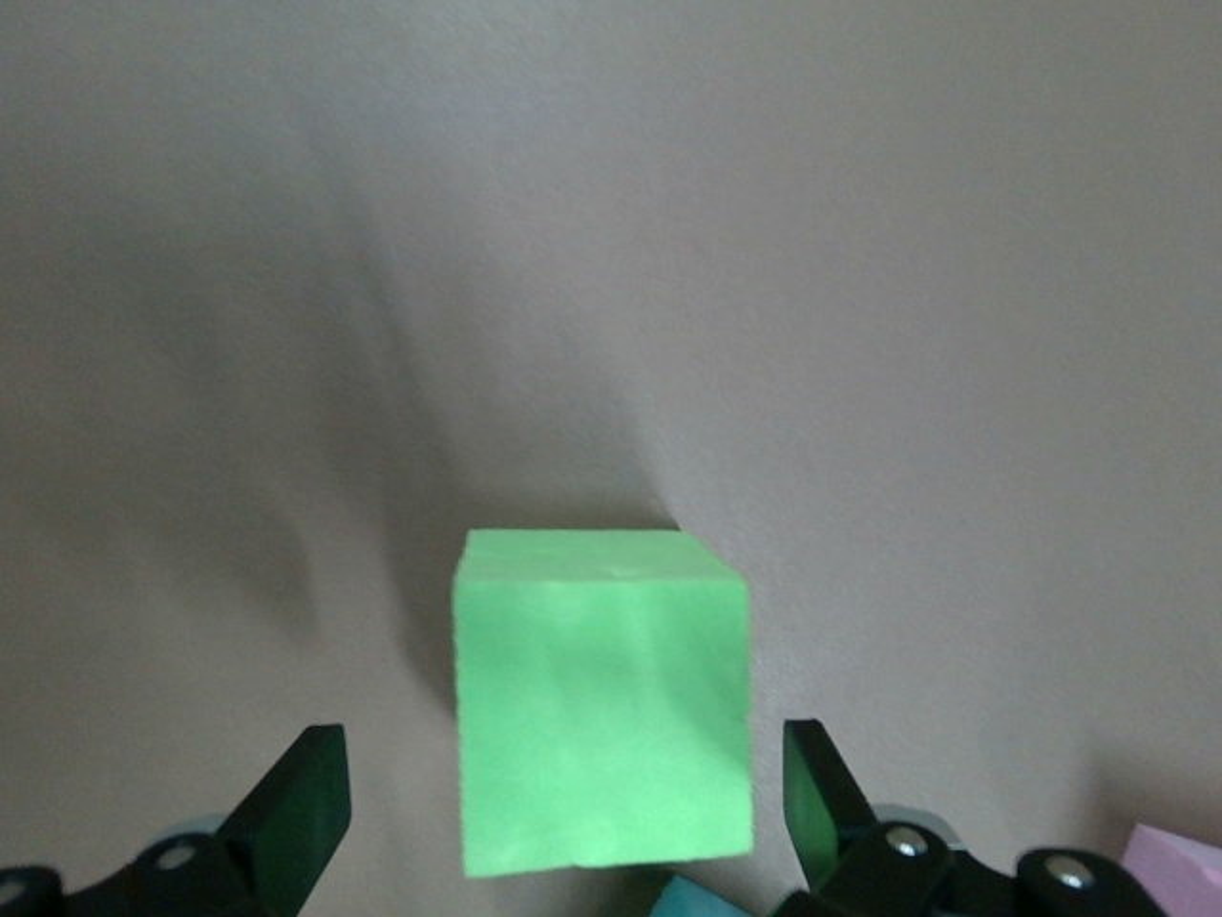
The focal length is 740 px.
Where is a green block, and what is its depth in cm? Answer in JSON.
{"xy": [604, 640], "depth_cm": 14.6}
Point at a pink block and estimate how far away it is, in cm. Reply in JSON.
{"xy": [1177, 868], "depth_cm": 22.3}
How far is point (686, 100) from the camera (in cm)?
20.1
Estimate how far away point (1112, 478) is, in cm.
22.9
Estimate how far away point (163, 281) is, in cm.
18.3
